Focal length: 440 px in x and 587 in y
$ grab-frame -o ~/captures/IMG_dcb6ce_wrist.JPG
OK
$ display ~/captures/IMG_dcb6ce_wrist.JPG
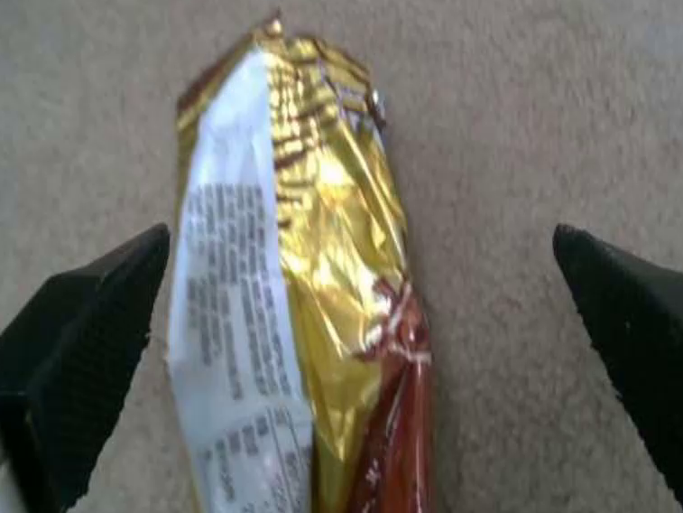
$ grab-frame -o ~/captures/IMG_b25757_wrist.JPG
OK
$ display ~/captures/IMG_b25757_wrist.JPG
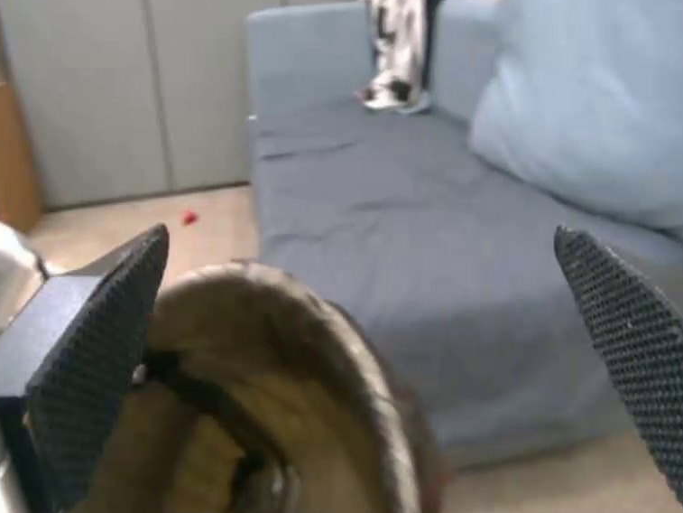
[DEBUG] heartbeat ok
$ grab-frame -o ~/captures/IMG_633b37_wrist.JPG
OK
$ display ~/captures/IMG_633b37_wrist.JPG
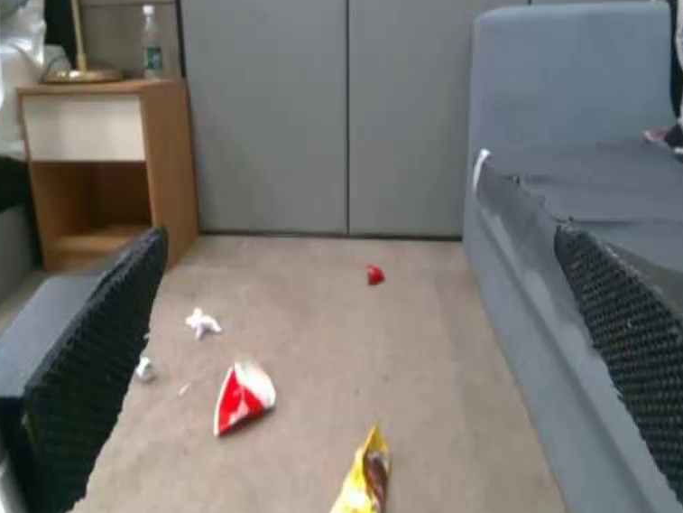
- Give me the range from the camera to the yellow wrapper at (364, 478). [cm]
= 66.2
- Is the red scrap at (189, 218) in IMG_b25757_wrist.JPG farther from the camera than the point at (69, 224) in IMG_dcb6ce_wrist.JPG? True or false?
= true
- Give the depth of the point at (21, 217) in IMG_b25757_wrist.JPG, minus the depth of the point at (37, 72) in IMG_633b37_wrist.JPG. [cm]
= 39.4
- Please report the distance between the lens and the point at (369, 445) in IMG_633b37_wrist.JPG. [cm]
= 71.2
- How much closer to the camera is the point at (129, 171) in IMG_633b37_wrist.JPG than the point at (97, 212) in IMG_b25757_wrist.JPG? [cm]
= 38.9
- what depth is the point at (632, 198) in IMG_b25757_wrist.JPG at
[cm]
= 75.1
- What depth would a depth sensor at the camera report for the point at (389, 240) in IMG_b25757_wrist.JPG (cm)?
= 78.8
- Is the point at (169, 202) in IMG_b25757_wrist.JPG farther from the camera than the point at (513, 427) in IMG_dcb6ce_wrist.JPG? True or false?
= true
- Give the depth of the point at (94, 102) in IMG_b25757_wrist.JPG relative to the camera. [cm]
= 171.7
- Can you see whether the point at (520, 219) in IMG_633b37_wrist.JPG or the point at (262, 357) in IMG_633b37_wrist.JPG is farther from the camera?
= point at (262, 357) in IMG_633b37_wrist.JPG
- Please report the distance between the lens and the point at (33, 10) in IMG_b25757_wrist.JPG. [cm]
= 157.4
